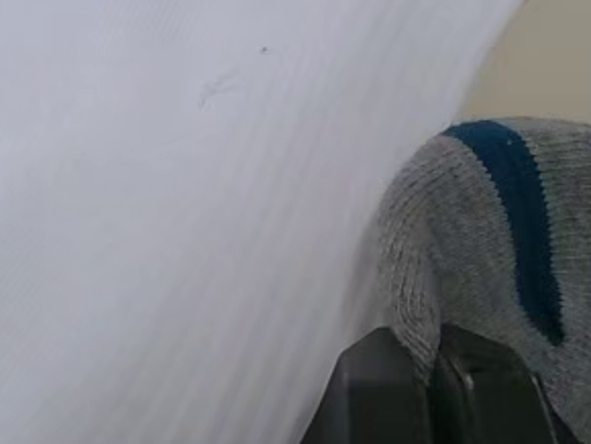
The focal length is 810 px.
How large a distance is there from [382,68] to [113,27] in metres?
0.050

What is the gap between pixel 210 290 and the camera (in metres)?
0.108

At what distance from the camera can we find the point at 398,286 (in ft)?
0.303

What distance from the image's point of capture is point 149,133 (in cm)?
13.2

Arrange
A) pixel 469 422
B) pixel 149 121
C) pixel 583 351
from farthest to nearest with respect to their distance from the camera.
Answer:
pixel 149 121
pixel 583 351
pixel 469 422

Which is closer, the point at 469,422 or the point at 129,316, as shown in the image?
the point at 469,422

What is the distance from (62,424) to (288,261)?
0.118ft

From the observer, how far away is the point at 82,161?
130 millimetres

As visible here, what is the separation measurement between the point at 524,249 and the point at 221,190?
4.5 cm

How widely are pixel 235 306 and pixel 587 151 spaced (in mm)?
50

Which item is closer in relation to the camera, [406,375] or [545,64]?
[406,375]

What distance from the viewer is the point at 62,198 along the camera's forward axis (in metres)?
0.125

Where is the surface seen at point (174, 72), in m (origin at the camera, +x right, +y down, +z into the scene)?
(-0.020, -0.025, 0.142)

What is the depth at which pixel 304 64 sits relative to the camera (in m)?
0.138

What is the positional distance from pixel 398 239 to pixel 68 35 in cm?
8.5

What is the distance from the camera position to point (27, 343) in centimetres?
10.8

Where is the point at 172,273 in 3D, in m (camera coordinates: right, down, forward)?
(-0.016, 0.007, 0.110)

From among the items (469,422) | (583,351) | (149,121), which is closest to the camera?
(469,422)

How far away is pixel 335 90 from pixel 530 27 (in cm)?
4.0

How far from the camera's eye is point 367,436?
2.67 inches

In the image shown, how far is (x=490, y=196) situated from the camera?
0.100m

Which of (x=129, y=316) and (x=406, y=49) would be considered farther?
(x=406, y=49)

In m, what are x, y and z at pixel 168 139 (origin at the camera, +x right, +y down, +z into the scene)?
(-0.020, -0.013, 0.129)
